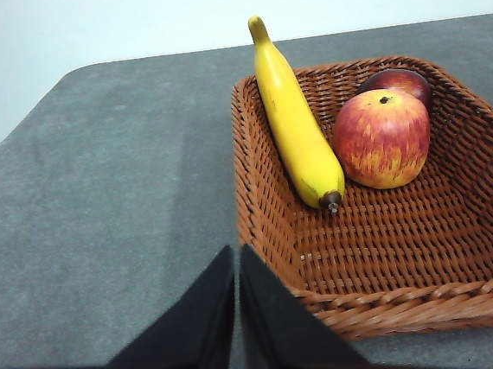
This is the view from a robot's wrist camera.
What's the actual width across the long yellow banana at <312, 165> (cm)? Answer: 3.6 cm
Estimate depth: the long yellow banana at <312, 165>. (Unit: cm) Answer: 27.6 cm
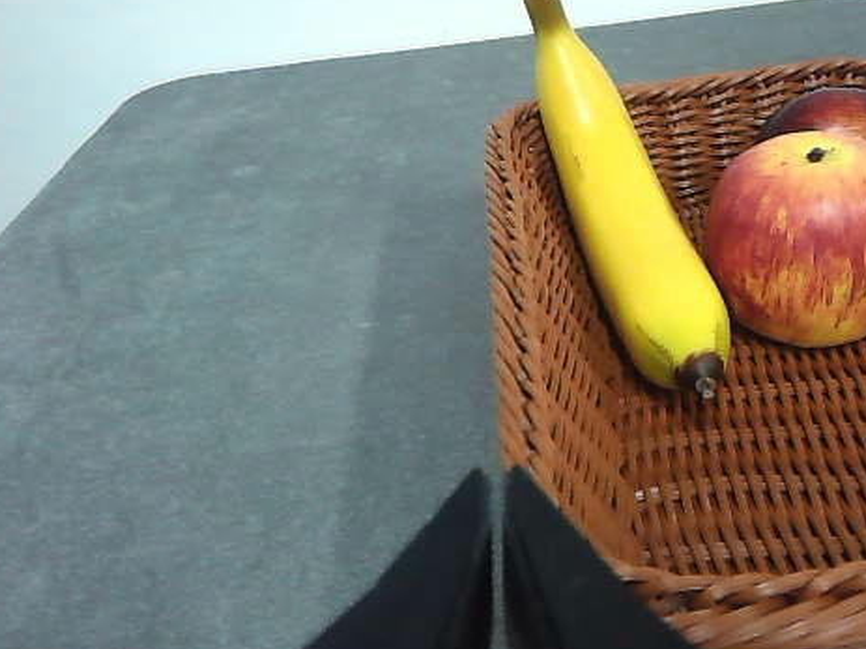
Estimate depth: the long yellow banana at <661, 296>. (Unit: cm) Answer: 27.6 cm
